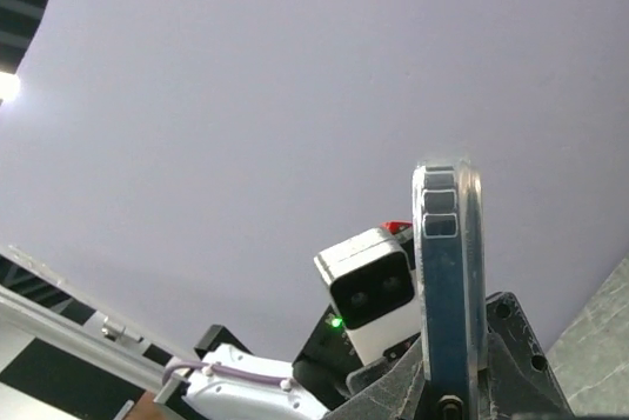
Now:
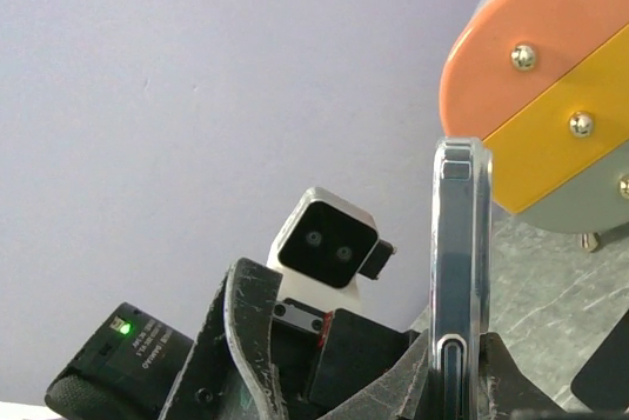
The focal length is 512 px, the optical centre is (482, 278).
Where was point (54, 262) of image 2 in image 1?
[319, 235]
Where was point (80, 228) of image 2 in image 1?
[334, 207]
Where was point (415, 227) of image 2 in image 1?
[609, 184]
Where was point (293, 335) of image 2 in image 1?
moved
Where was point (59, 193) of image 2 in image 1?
[318, 180]
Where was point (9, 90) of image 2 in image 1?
[281, 102]
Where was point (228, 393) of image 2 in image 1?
hidden
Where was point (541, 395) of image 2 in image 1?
on the gripper
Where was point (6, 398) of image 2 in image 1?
[299, 337]
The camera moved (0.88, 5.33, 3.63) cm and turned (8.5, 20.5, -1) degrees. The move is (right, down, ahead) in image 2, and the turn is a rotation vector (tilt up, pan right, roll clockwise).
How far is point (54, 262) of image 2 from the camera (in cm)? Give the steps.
Same point in image 1: (319, 235)
Lens distortion: too large to triangulate
Depth by eye ≈ 60.5 cm
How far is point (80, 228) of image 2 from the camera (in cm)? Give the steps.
Same point in image 1: (334, 207)
Lens distortion: small
Without the rotation = (334, 207) rotated by (-8.5, -20.5, 1) degrees = (105, 273)
Disparity in y = 273 − 228 = 45 px
Pixels from centre = 273 − 278 = -5 px
Depth = (focal length × move down − pixels from centre × move ahead) / disparity = (512 × 5.33 − (-5) × 3.63) / 45 = (2728.96 − (-18.15)) / 45 = 2747.11 / 45 = 61.0 cm
